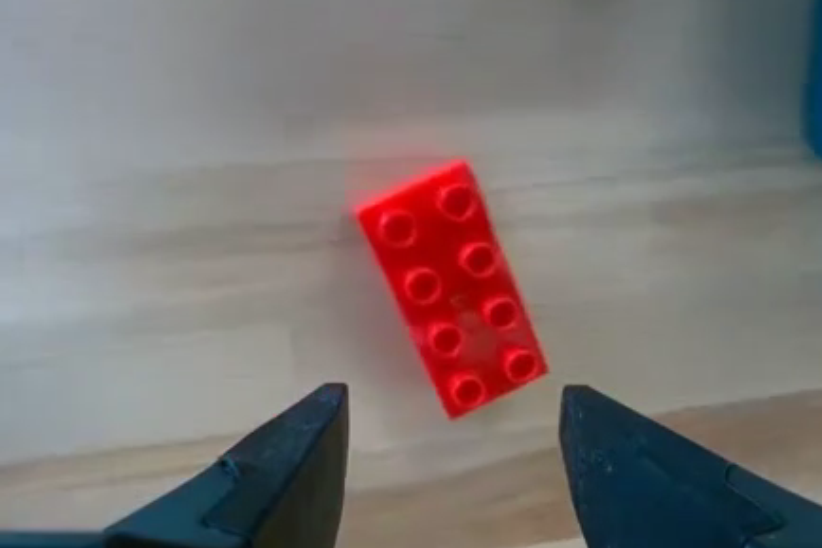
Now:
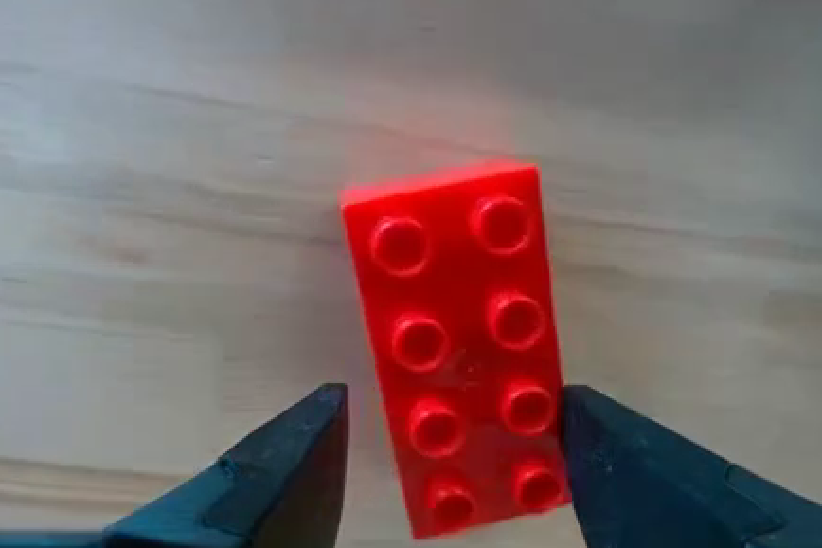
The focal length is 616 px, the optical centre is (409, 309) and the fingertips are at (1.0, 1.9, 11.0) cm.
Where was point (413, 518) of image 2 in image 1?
[445, 404]
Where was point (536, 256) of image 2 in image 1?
[481, 216]
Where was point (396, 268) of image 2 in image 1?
[398, 242]
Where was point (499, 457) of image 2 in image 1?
[492, 344]
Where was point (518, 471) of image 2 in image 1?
[505, 354]
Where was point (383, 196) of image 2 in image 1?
[381, 199]
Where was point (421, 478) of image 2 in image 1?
[444, 373]
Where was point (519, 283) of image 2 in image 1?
[475, 235]
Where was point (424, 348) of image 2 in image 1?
[426, 288]
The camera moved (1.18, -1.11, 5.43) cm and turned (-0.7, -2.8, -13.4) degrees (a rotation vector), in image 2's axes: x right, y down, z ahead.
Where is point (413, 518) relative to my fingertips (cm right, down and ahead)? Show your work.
Same point in image 1: (445, 404)
Lens distortion: small
With the camera's turn undone = (445, 404) rotated by (0.7, 2.8, 13.4) degrees = (453, 406)
Shift in y = 406 − 518 = -112 px
Pixels from centre = 406 − 309 = 97 px
Depth = (focal length × move down − pixels from centre × move ahead) / shift = (616 × (-1.11) − 97 × 5.43) / (-112) = (-683.76 − 526.71) / (-112) = -1210.47 / (-112) = 10.8 cm
Right of the camera = (x − centre x) × depth / focal length = (413 − 409) × 10.8 / 616 = 0.1 cm
Down from the camera = (y − centre y) × depth / focal length = (518 − 309) × 10.8 / 616 = 3.7 cm
From the fingertips = (right, down, depth) − fingertips = (0.1, 3.7, 10.8) − (1.0, 1.9, 11.0) = (-0.9, 1.8, -0.2) cm
Is that point where the fingertips would close? maybe
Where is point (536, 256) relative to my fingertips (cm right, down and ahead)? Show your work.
Same point in image 1: (481, 216)
Lens distortion: small
With the camera's turn undone = (481, 216) rotated by (0.7, 2.8, 13.4) degrees = (532, 231)
Shift in y = 231 − 256 = -25 px
Pixels from centre = 231 − 309 = -78 px
Depth = (focal length × move down − pixels from centre × move ahead) / shift = (616 × (-1.11) − (-78) × 5.43) / (-25) = (-683.76 − (-423.54)) / (-25) = -260.22 / (-25) = 10.4 cm
Right of the camera = (x − centre x) × depth / focal length = (536 − 409) × 10.4 / 616 = 2.1 cm
Down from the camera = (y − centre y) × depth / focal length = (256 − 309) × 10.4 / 616 = -0.9 cm
From the fingertips = (right, down, depth) − fingertips = (2.1, -0.9, 10.4) − (1.0, 1.9, 11.0) = (1.1, -2.8, -0.6) cm
Is that point where the fingertips would close? no
